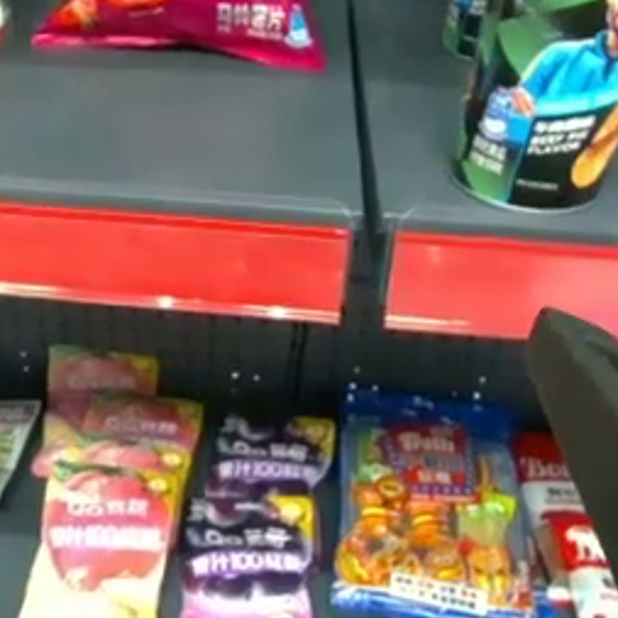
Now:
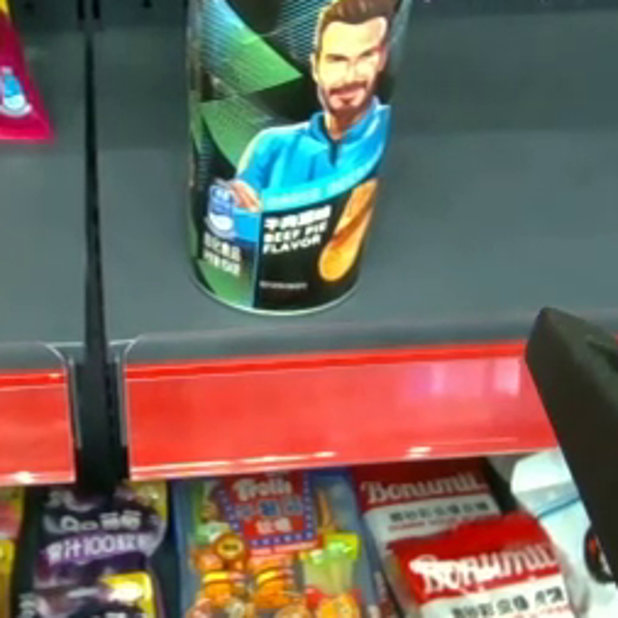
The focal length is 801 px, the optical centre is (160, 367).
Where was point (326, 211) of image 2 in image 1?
[590, 120]
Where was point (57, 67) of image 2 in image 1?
[322, 17]
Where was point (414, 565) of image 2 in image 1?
[568, 533]
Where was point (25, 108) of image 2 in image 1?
[306, 41]
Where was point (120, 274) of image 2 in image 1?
[391, 170]
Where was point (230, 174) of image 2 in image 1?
[513, 82]
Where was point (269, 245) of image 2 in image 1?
[534, 147]
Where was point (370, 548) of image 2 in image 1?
[524, 515]
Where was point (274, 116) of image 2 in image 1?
[564, 32]
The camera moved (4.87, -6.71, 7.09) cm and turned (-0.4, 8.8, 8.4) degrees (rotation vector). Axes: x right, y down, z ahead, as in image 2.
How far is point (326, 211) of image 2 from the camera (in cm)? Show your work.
In image 1: (590, 120)
Lens distortion: small
Without the rotation = (590, 120) rotated by (0.4, -8.8, -8.4) degrees = (406, 82)
Shift in y = 82 − 211 = -129 px
Pixels from centre = 82 − 367 = -285 px
Depth = (focal length × move down − pixels from centre × move ahead) ÷ shift = (801 × (-6.71) − (-285) × 7.09) ÷ (-129) = (-5374.71 − (-2020.65)) ÷ (-129) = -3354.06 ÷ (-129) = 26.0 cm
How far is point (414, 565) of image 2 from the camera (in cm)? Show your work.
In image 1: (568, 533)
Lens distortion: small
Without the rotation = (568, 533) rotated by (0.4, -8.8, -8.4) degrees = (441, 468)
Shift in y = 468 − 565 = -97 px
Pixels from centre = 468 − 367 = 101 px
Depth = (focal length × move down − pixels from centre × move ahead) ÷ shift = (801 × (-6.71) − 101 × 7.09) ÷ (-97) = (-5374.71 − 716.09) ÷ (-97) = -6090.8 ÷ (-97) = 62.8 cm
